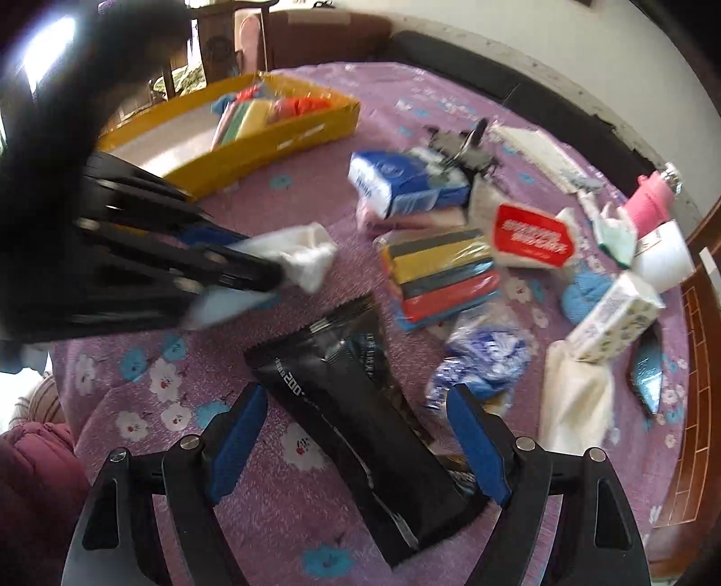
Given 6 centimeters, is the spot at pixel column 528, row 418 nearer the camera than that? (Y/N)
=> N
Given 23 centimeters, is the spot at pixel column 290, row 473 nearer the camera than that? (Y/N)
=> Y
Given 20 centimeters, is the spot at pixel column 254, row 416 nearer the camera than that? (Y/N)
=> Y
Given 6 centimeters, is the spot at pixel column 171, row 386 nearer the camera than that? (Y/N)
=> N
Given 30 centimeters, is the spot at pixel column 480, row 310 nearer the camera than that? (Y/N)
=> Y
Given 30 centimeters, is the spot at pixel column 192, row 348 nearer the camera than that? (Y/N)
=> Y
